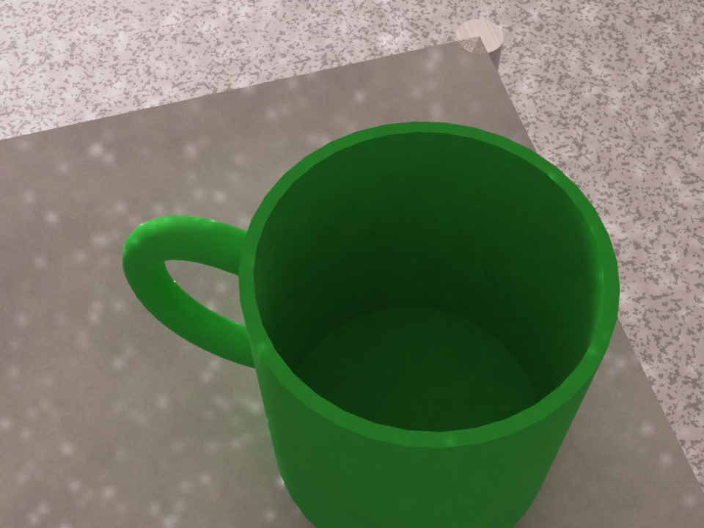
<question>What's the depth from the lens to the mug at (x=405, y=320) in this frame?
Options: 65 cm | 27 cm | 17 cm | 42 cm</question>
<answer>27 cm</answer>
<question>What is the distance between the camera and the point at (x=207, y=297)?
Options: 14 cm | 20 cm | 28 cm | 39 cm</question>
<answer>28 cm</answer>
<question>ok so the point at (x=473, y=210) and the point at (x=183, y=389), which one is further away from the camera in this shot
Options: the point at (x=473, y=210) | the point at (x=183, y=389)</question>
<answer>the point at (x=183, y=389)</answer>
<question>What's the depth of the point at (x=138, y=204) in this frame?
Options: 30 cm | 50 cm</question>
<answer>30 cm</answer>
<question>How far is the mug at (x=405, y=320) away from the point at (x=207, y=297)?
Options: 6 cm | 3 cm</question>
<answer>6 cm</answer>
